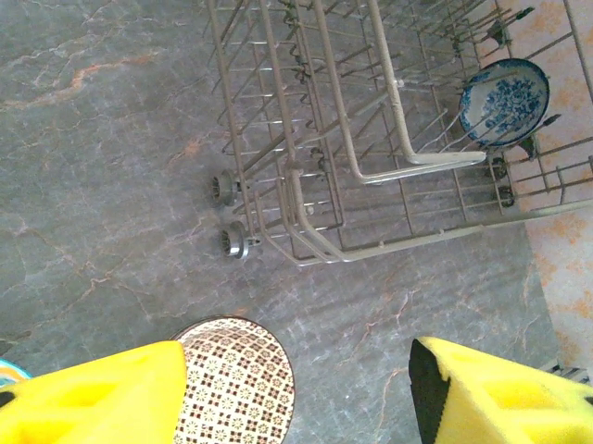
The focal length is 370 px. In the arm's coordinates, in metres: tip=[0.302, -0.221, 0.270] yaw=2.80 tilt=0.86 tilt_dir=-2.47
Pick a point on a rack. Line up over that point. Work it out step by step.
Rack: pixel (371, 139)
Going straight down, the gripper lands at: (142, 329)
Offset right in the picture ~ 0.264 m
Offset up in the picture ~ 0.239 m
Picture right, in the arm's axes = (cos(yaw), sin(yaw)) = (cos(2.80), sin(2.80)) = (-0.942, 0.335)
Picture up, in the arm's axes = (-sin(yaw), cos(yaw)) = (-0.335, -0.942)
Move = offset right * picture right + offset up * picture up = 0.264 * (-0.942, 0.335) + 0.239 * (-0.335, -0.942) = (-0.329, -0.137) m
New position = tip + move = (0.302, -0.221) + (-0.329, -0.137) = (-0.027, -0.358) m
Length of the move = sqrt((-0.329)**2 + (-0.137)**2) = 0.356 m
Already lined up (within 0.02 m)? 0.356 >= 0.02, so no
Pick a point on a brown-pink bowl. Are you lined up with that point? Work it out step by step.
Brown-pink bowl: pixel (236, 383)
Going straight down, the gripper lands at: (142, 329)
Offset right in the picture ~ 0.074 m
Offset up in the picture ~ -0.045 m
Picture right, in the arm's axes = (cos(yaw), sin(yaw)) = (cos(2.80), sin(2.80)) = (-0.942, 0.335)
Picture up, in the arm's axes = (-sin(yaw), cos(yaw)) = (-0.335, -0.942)
Move = offset right * picture right + offset up * picture up = 0.074 * (-0.942, 0.335) + (-0.045) * (-0.335, -0.942) = (-0.055, 0.067) m
New position = tip + move = (0.302, -0.221) + (-0.055, 0.067) = (0.247, -0.154) m
Length of the move = sqrt((-0.055)**2 + 0.067**2) = 0.087 m
Lined up (within 0.02 m)? 0.087 >= 0.02, so no
